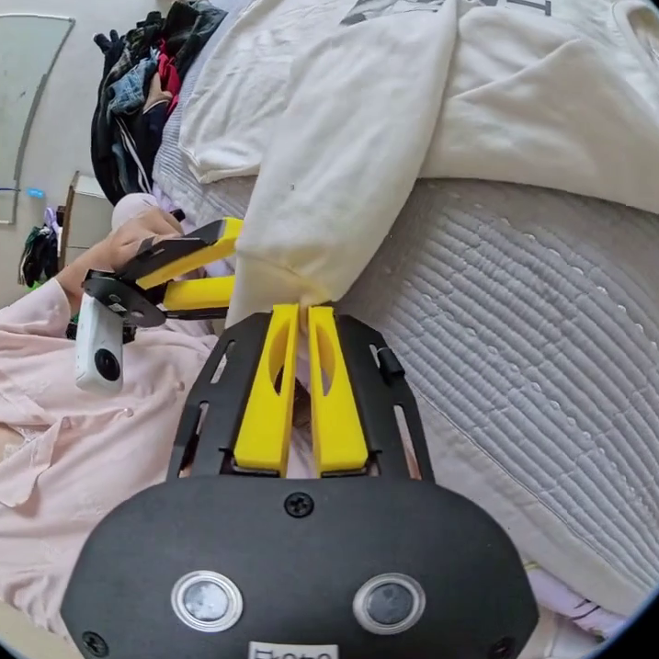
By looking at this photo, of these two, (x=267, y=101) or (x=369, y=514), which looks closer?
(x=369, y=514)

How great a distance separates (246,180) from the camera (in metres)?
0.224

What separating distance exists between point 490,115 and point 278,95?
20.3cm

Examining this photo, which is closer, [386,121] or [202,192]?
[386,121]

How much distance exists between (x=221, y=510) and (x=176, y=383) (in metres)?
0.359

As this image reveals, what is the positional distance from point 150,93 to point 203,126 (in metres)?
0.345

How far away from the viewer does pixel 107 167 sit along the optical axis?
42.2 cm

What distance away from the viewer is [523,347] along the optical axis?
0.113 m

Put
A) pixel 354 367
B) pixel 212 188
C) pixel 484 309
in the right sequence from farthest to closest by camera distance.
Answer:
pixel 212 188
pixel 484 309
pixel 354 367

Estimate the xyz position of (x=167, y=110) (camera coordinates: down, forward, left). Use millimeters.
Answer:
(-487, 364, 356)

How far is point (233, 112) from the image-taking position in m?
0.225

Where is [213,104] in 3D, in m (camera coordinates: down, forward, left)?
(-0.313, 0.246, 0.156)

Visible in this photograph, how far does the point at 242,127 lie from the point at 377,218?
0.757 feet

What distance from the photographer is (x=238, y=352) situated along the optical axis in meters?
0.086

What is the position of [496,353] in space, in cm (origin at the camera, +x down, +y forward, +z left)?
(1.4, 12.2, -8.9)

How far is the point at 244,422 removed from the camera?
0.068 metres

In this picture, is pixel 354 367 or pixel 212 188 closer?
pixel 354 367

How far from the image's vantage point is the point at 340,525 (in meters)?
0.044

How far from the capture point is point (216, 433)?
6.3 centimetres

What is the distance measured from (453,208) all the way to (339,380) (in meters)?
0.110

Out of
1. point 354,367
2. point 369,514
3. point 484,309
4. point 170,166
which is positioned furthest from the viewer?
point 170,166

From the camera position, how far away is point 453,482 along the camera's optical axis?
14.0 centimetres
